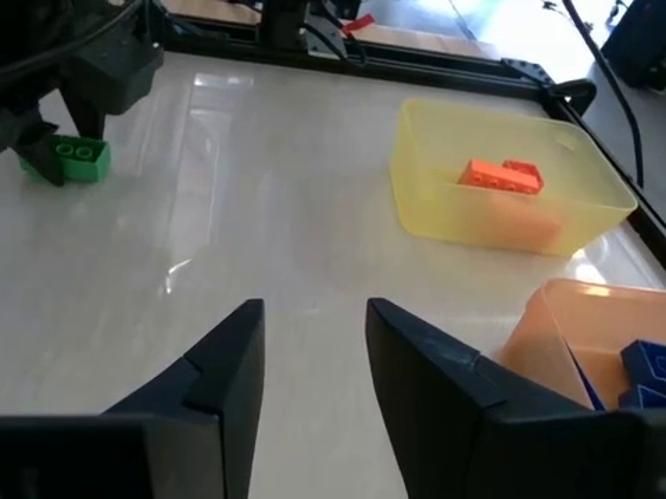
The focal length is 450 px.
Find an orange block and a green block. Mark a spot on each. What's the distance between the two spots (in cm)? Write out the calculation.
Orange block: pixel (487, 175), depth ≈ 41.7 cm
Green block: pixel (83, 153), depth ≈ 37.1 cm
Gap in the image plane ≈ 35.5 cm
Depth gap = 41.7 - 37.1 = 4.6 cm
Straight-line distance = √(gap in the image plane² + depth gap²) = √(35.5² + 4.6²) = 35.8 cm
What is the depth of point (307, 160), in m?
0.442
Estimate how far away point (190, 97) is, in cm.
48.7
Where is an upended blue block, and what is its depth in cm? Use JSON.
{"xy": [641, 397], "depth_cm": 28.8}
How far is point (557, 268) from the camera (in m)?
0.392
